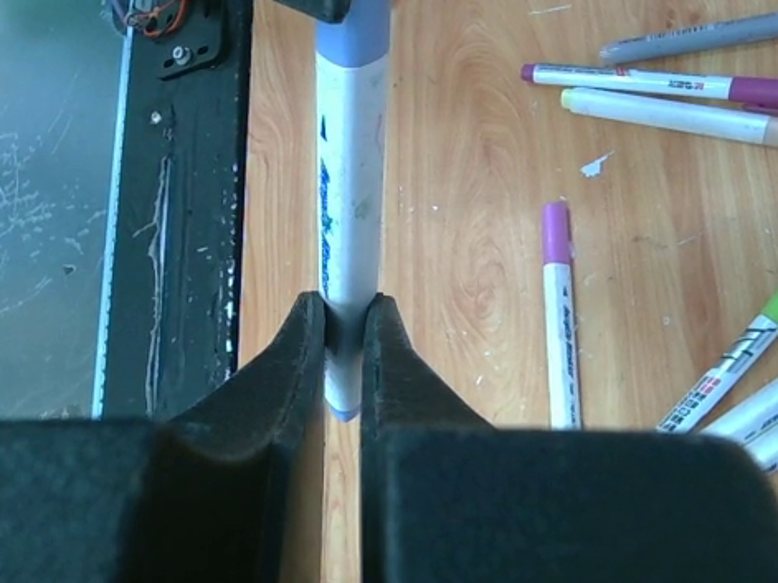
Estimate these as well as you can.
The camera depth at the blue cap at [355, 42] is 11 cm.
Relative to the camera, the pink cap at [554, 215] sits at a depth of 31 cm.
The TCP must translate sideways to align with the pink cap at [554, 215], by 9 cm to the right.
